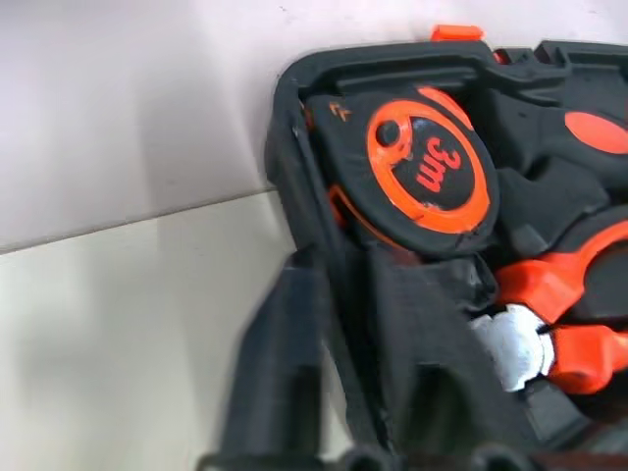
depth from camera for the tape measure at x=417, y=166 11.3 centimeters.
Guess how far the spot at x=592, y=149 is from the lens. 14.8 centimeters.
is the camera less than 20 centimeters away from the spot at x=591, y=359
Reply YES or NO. YES.
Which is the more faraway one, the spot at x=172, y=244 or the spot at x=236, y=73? The spot at x=236, y=73.
